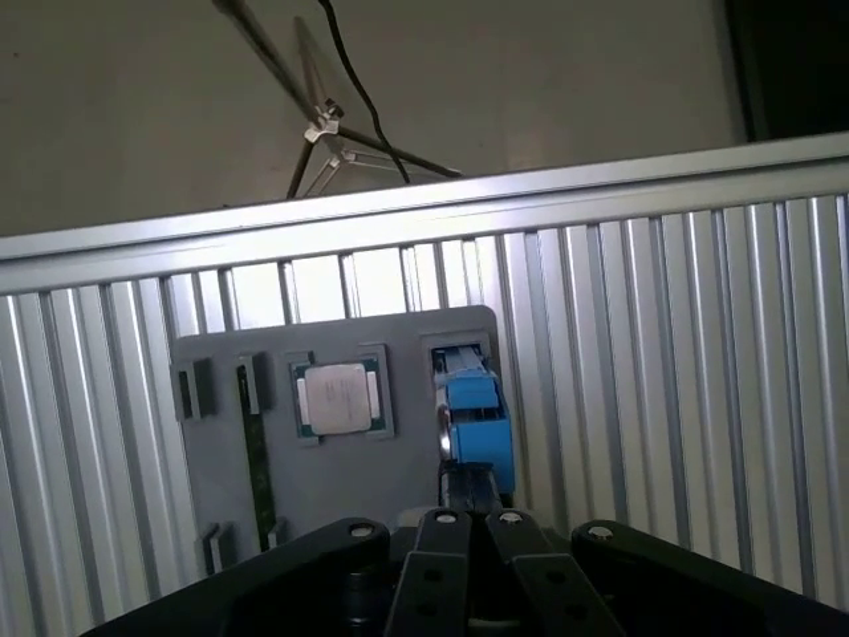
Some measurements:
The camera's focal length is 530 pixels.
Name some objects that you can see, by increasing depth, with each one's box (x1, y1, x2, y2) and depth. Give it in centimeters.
1. blue plastic connector: [434, 346, 515, 494]; 18.4 cm
2. green RAM stick: [237, 366, 276, 552]; 31.9 cm
3. gray plastic tray: [172, 307, 497, 573]; 33.3 cm

